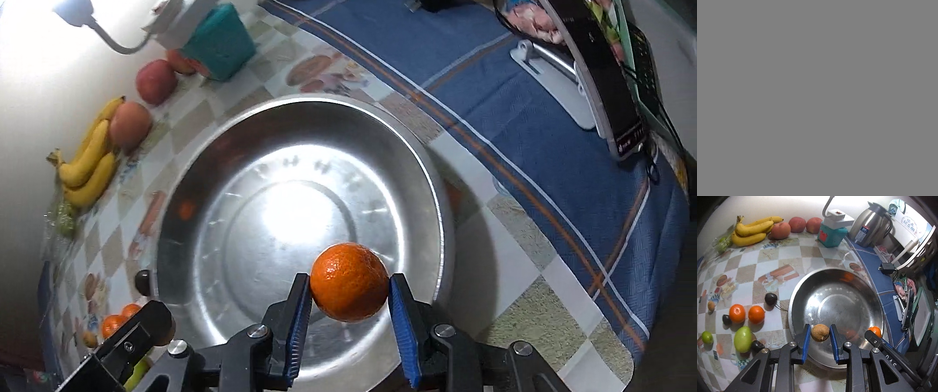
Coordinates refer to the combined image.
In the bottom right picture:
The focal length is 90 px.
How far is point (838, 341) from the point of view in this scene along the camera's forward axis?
81 millimetres

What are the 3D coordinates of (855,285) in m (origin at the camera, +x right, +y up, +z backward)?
(0.101, 0.044, -0.237)

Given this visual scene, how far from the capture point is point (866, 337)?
14.7 centimetres

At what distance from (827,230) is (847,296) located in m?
0.222

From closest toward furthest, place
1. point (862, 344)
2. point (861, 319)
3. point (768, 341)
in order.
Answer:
point (768, 341)
point (862, 344)
point (861, 319)

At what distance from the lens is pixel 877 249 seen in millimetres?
432

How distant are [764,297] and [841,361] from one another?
189 mm

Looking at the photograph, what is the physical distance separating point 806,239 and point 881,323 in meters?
0.364

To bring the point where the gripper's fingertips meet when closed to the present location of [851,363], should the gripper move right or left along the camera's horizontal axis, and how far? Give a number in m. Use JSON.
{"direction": "right", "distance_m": 0.023}

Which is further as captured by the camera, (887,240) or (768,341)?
(887,240)

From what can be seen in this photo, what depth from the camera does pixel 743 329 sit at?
0.120 meters

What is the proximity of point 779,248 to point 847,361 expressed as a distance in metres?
0.313

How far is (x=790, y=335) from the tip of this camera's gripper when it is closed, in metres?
0.072

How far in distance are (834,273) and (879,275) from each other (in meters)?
0.240

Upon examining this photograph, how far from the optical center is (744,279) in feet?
0.575

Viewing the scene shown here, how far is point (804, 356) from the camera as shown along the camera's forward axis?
0.068 metres

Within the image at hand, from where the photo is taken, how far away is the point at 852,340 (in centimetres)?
19.3

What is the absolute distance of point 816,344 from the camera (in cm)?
17.1

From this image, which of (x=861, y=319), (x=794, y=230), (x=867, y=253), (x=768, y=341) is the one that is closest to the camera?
(x=768, y=341)

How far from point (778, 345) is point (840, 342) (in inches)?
5.11

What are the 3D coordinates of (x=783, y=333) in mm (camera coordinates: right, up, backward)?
(-69, -61, -164)

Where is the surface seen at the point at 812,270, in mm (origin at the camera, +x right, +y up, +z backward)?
(-18, 82, -230)

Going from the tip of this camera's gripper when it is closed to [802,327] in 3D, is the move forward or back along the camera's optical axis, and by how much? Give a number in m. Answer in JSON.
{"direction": "forward", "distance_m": 0.041}

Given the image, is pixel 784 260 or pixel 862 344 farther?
pixel 784 260

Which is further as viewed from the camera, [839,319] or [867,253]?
[867,253]

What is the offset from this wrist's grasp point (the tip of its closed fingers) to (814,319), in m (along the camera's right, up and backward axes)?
(-0.009, -0.001, -0.059)

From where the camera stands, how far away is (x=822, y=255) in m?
0.263
